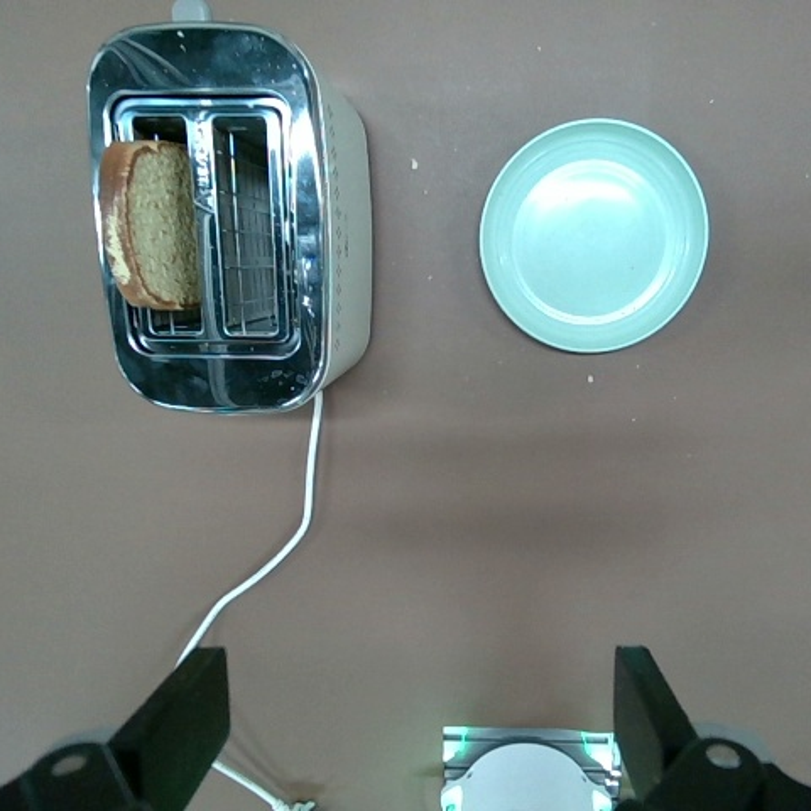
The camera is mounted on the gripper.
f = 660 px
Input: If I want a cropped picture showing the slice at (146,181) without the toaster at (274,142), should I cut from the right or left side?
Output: right
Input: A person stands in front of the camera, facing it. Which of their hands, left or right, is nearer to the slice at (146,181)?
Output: right
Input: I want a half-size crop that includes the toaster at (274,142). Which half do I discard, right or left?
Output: right
